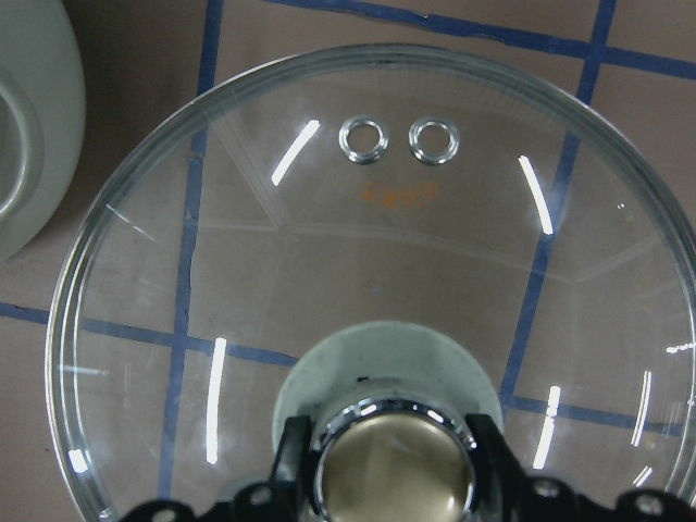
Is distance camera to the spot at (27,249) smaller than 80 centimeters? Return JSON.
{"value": true}
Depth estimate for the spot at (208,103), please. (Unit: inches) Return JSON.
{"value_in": 7.3}
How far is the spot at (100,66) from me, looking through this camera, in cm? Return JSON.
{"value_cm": 32.4}
